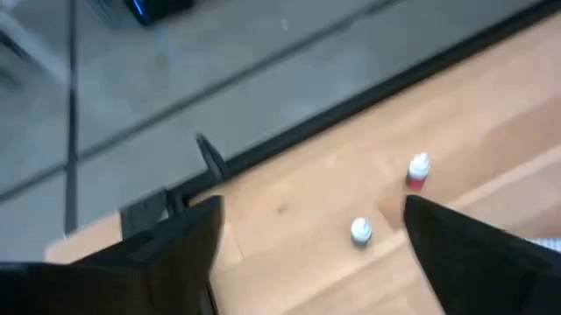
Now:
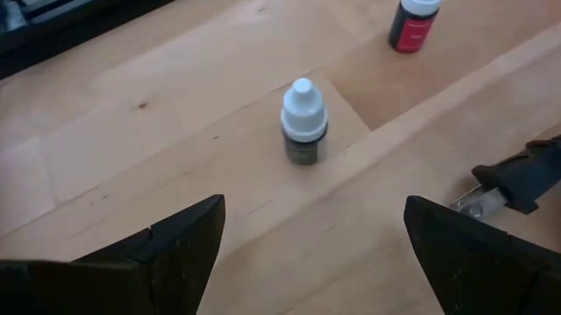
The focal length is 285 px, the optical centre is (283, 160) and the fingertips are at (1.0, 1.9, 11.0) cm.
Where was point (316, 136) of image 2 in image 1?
[367, 238]
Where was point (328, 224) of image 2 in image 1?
[371, 279]
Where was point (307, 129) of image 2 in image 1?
[363, 236]
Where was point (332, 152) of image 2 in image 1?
[374, 243]
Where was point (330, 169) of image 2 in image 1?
[373, 251]
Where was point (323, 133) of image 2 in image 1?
[369, 237]
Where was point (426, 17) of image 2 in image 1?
[421, 180]
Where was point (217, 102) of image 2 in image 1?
[317, 211]
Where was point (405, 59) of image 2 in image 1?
[414, 192]
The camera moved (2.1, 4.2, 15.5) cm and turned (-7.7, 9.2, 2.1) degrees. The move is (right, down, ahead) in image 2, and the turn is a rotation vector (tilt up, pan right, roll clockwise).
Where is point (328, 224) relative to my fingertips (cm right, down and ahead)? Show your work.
In image 1: (371, 279)
Lens distortion: small
Without the rotation = (371, 279) rotated by (7.7, -9.2, -2.1) degrees = (323, 231)
Disparity in y = 231 - 224 = 7 px, too small to triangulate
Depth by eye ≈ 11.6 cm
Right of the camera = (x - centre x) * depth / focal length = (328 - 283) * 11.6 / 285 = 1.8 cm
Down from the camera = (y - centre y) * depth / focal length = (224 - 160) * 11.6 / 285 = 2.6 cm
Offset = (right, down, depth) - fingertips = (1.8, 2.6, 11.6) - (1.0, 1.9, 11.0) = (0.8, 0.7, 0.6) cm
Is that point where the fingertips would close? yes
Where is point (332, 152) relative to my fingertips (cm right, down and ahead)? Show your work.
In image 1: (374, 243)
Lens distortion: small
Without the rotation = (374, 243) rotated by (7.7, -9.2, -2.1) degrees = (326, 198)
Disparity in y = 198 - 152 = 46 px
Pixels from centre = 198 - 160 = 38 px
Depth = (focal length * move down - pixels from centre * move ahead) / disparity = (285 * 4.2 - 38 * 15.5) / 46 = (1197 - 589) / 46 = 608 / 46 = 13.2 cm
Right of the camera = (x - centre x) * depth / focal length = (332 - 283) * 13.2 / 285 = 2.3 cm
Down from the camera = (y - centre y) * depth / focal length = (152 - 160) * 13.2 / 285 = -0.4 cm
Offset = (right, down, depth) - fingertips = (2.3, -0.4, 13.2) - (1.0, 1.9, 11.0) = (1.3, -2.3, 2.2) cm
Is that point where the fingertips would close? no
